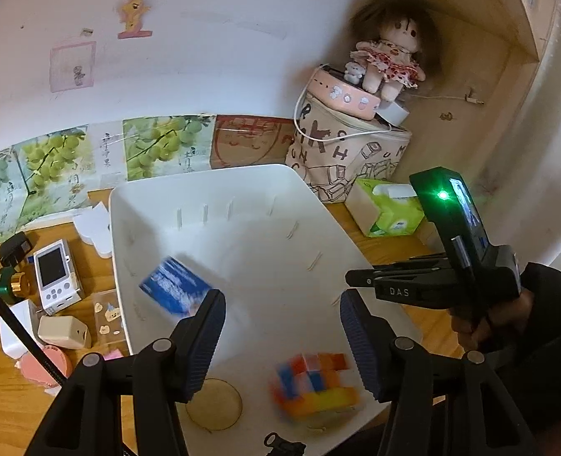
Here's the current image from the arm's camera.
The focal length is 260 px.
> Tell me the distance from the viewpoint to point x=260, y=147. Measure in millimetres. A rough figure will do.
About 495 millimeters
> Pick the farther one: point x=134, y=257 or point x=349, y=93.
Point x=349, y=93
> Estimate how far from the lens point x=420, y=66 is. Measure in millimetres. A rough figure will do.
About 338 millimeters
